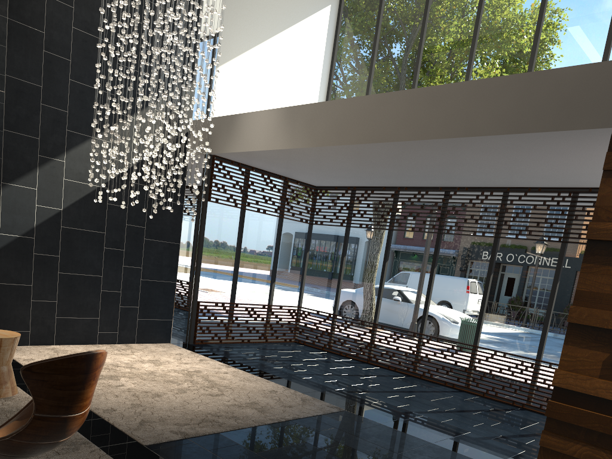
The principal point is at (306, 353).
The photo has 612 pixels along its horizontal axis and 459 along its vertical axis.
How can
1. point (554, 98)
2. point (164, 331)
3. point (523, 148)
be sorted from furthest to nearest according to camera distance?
point (164, 331) > point (523, 148) > point (554, 98)

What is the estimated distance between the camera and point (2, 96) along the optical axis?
18.1ft

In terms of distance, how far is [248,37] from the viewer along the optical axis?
24.7ft

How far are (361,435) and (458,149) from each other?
3057mm

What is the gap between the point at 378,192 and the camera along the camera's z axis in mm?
8227

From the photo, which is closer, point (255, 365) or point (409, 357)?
point (255, 365)

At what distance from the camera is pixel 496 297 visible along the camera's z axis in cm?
697

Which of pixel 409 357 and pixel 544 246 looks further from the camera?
pixel 409 357

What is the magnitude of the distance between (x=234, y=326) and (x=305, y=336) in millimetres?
1480

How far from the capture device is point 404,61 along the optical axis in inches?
308

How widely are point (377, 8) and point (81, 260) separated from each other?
6.05m

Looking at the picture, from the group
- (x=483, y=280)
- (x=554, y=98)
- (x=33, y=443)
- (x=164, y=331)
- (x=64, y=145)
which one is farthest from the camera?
(x=164, y=331)

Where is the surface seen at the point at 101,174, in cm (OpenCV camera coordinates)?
(-220, -192, 553)

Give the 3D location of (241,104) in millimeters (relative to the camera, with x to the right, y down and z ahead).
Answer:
(-960, -3719, 7697)

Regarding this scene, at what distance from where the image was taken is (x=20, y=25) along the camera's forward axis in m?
5.50

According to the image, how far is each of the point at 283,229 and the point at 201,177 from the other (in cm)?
183

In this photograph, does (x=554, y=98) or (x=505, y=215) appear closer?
(x=554, y=98)

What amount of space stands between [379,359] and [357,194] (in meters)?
2.75

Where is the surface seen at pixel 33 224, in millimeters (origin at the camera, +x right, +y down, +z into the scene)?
(-3186, -1505, 6017)

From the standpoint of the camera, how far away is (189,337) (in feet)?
25.9

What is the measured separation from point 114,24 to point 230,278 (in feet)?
12.1

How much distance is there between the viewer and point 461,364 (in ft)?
24.1

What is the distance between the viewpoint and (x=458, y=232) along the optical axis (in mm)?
7318
